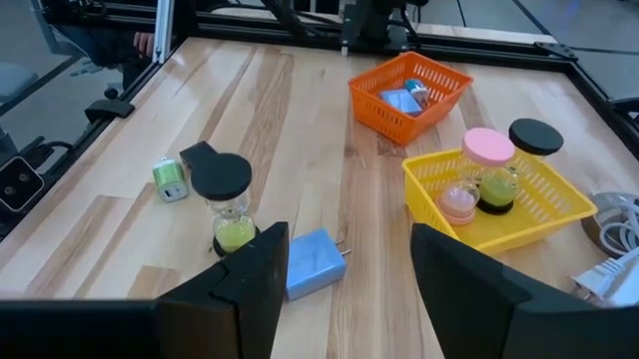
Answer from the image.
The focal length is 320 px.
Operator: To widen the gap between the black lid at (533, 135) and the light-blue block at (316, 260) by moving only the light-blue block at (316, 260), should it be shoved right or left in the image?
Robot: left
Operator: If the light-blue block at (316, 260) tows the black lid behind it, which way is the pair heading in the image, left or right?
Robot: left
